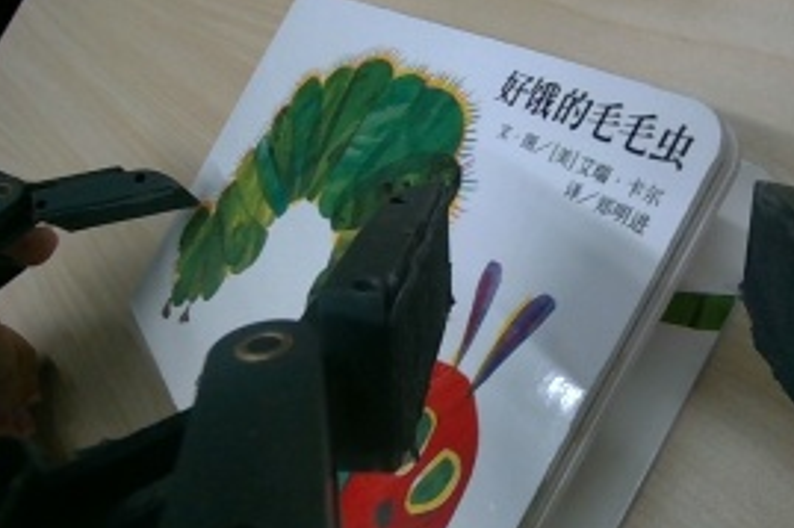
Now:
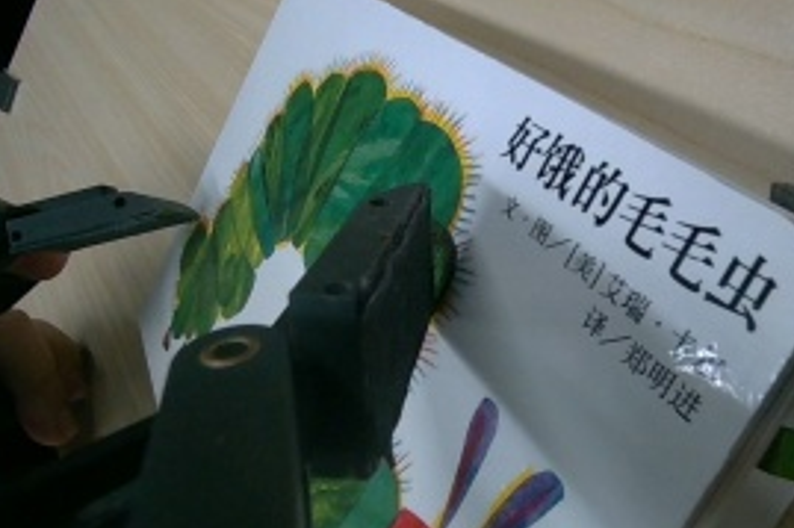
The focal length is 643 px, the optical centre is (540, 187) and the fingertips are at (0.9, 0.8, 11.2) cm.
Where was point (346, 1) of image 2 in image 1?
[349, 13]
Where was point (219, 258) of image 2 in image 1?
[226, 229]
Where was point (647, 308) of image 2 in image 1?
[610, 173]
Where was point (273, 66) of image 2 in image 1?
[276, 71]
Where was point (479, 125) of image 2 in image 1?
[476, 82]
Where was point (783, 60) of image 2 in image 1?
[698, 41]
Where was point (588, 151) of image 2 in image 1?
[563, 84]
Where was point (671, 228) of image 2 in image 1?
[624, 121]
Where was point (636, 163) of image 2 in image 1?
[598, 86]
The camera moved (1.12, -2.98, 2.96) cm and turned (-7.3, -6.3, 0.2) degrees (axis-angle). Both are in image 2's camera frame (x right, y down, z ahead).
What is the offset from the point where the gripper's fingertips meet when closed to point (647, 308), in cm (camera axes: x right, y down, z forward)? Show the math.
Same point in image 1: (610, 173)
Lens distortion: small
Corrected for the turn = (610, 173) rotated by (7.3, 6.3, -0.2) degrees = (684, 89)
Disparity in y = 89 - 308 = -219 px
Pixels from centre = 89 - 187 = -98 px
Depth = (focal length × move down - pixels from centre × move ahead) / disparity = (643 × (-2.98) - (-98) × 2.96) / (-219) = (-1916.14 - (-290.08)) / (-219) = -1626.06 / (-219) = 7.4 cm
Right of the camera = (x - centre x) × depth / focal length = (647 - 540) × 7.4 / 643 = 1.2 cm
Down from the camera = (y - centre y) × depth / focal length = (308 - 187) × 7.4 / 643 = 1.4 cm
From the fingertips = (right, down, depth) - fingertips = (1.2, 1.4, 7.4) - (0.9, 0.8, 11.2) = (0.3, 0.6, -3.8) cm
Would closing now pinch that exact spot? maybe
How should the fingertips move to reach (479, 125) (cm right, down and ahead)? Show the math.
Same point in image 1: (476, 82)
Lens distortion: small
Corrected for the turn = (476, 82) rotated by (7.3, 6.3, -0.2) degrees = (546, -4)
Disparity in y = -4 - 125 = -129 px
Pixels from centre = -4 - 187 = -191 px
Depth = (focal length × move down - pixels from centre × move ahead) / disparity = (643 × (-2.98) - (-191) × 2.96) / (-129) = (-1916.14 - (-565.36)) / (-129) = -1350.78 / (-129) = 10.5 cm
Right of the camera = (x - centre x) × depth / focal length = (479 - 540) × 10.5 / 643 = -1.0 cm
Down from the camera = (y - centre y) × depth / focal length = (125 - 187) × 10.5 / 643 = -1.0 cm
From the fingertips = (right, down, depth) - fingertips = (-1.0, -1.0, 10.5) - (0.9, 0.8, 11.2) = (-1.9, -1.8, -0.7) cm
Would closing now pinch that exact spot? no
